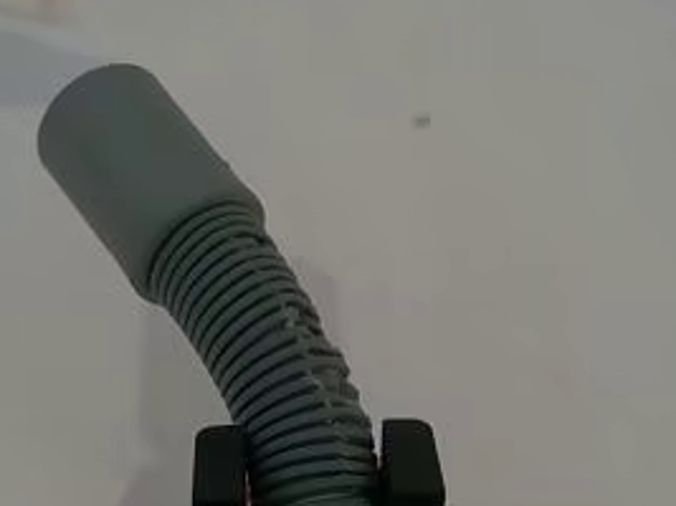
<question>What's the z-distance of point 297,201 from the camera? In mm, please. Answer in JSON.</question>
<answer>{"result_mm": 241}</answer>
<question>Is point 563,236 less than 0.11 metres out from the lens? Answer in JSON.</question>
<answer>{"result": false}</answer>
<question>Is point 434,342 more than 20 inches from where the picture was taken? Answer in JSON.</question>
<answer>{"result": false}</answer>
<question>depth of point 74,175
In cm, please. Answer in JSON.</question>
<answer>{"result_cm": 18.0}</answer>
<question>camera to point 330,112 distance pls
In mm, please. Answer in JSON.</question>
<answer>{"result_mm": 257}</answer>
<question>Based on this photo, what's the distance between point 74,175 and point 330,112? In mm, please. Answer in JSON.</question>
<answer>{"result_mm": 91}</answer>
